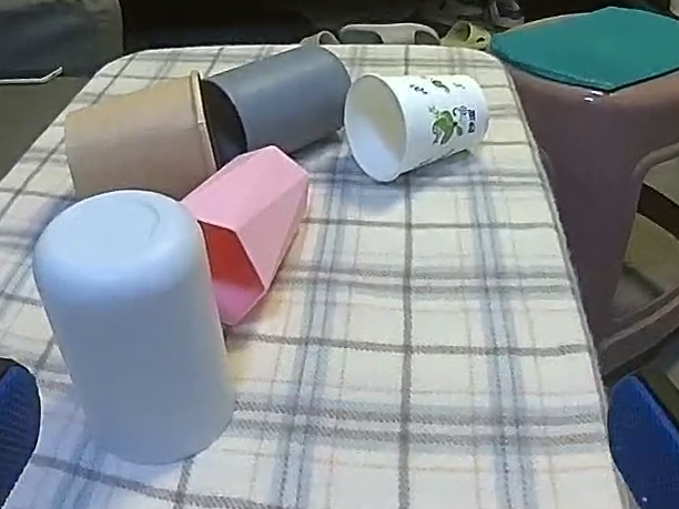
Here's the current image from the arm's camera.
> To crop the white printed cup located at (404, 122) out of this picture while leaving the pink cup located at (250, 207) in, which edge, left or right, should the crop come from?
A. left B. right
B
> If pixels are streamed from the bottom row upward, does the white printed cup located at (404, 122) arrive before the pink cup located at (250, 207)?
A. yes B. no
B
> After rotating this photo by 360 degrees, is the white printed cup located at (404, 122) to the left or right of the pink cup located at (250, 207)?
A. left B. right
B
